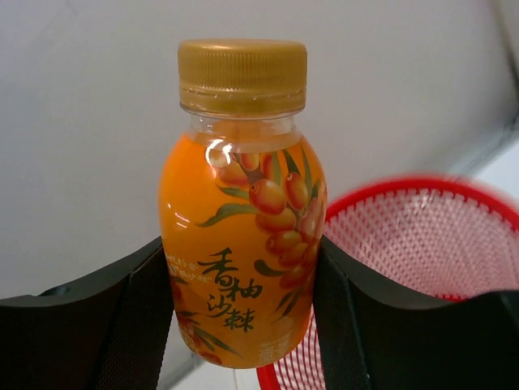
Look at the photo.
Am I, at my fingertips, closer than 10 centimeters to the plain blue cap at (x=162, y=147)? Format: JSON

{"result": null}

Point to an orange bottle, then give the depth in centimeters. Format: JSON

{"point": [241, 207], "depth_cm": 8.9}

